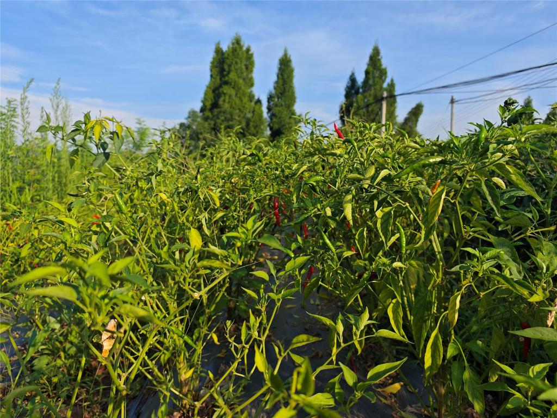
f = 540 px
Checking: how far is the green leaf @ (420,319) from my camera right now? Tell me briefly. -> The depth of the green leaf @ (420,319) is 106.5 cm.
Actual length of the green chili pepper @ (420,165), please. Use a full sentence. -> In the real world, the longest dimension of the green chili pepper @ (420,165) is about 10.3 cm.
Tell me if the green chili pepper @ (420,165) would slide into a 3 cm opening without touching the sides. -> yep
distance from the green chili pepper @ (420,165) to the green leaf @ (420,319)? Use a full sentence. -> From the green chili pepper @ (420,165) to the green leaf @ (420,319) it is 30.3 cm.
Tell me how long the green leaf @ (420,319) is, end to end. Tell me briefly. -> Lengthwise, the green leaf @ (420,319) comes in at around 13.1 cm.
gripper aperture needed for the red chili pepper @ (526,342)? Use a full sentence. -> The real-world width of the red chili pepper @ (526,342) is close to 1.5 cm.
